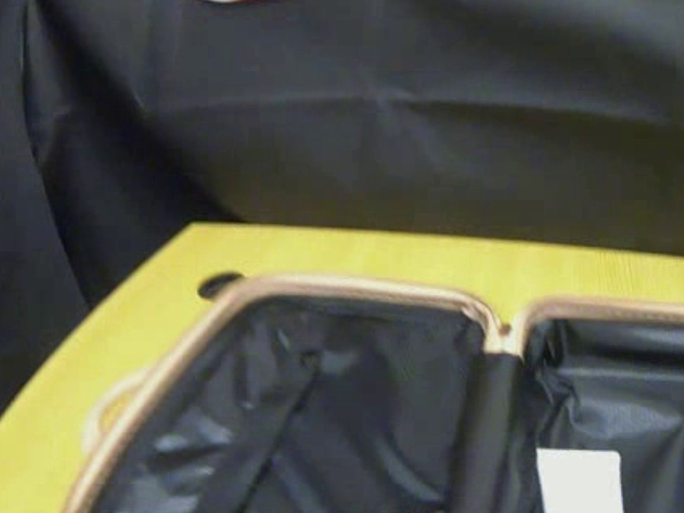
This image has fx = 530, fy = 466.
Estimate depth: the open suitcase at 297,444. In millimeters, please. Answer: About 311 mm.
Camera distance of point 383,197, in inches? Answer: Maybe 24.0 in.
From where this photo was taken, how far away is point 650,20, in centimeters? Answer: Maybe 39.5 cm.
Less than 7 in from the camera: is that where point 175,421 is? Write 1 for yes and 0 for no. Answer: 0
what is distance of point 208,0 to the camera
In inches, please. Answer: Point 208,0 sits about 22.3 in away.
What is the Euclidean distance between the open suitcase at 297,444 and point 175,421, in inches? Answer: Roughly 3.9 in.
